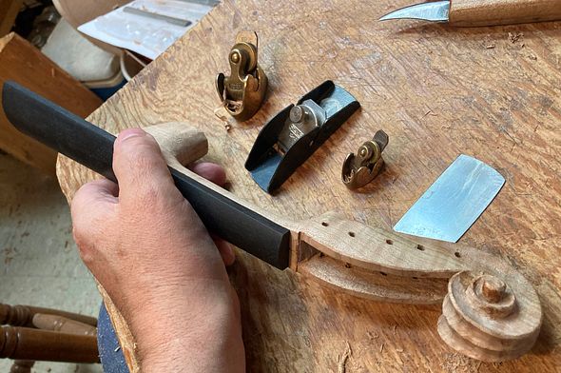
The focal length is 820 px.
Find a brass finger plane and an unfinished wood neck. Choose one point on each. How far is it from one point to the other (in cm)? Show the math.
Brass finger plane: pixel (242, 79), depth: about 57.8 cm
Unfinished wood neck: pixel (396, 268), depth: about 46.0 cm
Offset across the image: about 15.3 cm
Depth offset = 57.8 - 46.0 = 11.8 cm
Straight-line distance = sqrt(offset across the image^2 + depth offset^2) = sqrt(15.3^2 + 11.8^2) = 19.3 cm
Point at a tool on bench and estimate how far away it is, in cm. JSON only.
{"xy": [453, 201], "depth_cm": 51.2}
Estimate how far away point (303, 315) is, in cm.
49.7
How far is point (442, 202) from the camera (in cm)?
51.3
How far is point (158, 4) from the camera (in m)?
0.853
